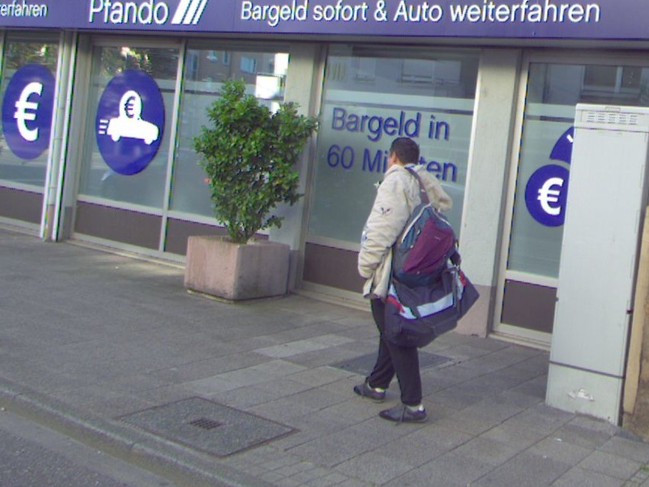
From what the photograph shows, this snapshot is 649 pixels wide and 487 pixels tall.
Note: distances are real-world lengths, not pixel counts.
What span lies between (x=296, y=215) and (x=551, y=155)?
279cm

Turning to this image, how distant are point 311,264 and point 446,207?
142 inches

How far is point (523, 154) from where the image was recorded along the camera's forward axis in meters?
6.59

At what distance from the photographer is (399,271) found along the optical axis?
4.40 meters

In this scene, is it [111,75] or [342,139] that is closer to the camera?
[342,139]

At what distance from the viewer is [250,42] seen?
28.2ft

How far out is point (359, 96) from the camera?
8432 millimetres

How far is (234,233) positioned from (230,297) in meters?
0.63

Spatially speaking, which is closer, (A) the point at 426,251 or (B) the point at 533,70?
(A) the point at 426,251

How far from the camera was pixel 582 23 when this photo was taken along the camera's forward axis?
18.7ft

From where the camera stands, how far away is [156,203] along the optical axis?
9.76 metres

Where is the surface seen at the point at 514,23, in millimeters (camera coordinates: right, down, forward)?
(1480, -1662, 6066)

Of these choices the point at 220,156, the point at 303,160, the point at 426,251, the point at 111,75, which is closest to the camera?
the point at 426,251

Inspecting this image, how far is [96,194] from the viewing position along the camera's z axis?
10448mm

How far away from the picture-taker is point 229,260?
24.7 feet

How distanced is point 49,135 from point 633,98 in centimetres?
725

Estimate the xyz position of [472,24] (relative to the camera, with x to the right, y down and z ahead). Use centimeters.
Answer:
(119, -171, 632)

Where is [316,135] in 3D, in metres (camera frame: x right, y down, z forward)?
(-0.06, -1.03, 8.08)

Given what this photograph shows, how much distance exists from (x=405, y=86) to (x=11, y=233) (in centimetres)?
535

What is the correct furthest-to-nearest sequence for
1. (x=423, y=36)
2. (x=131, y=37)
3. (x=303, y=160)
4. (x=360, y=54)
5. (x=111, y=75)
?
(x=111, y=75)
(x=131, y=37)
(x=360, y=54)
(x=303, y=160)
(x=423, y=36)

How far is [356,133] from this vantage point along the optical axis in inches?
310

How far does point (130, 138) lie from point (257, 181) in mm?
2644

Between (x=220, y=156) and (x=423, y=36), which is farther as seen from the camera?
(x=220, y=156)
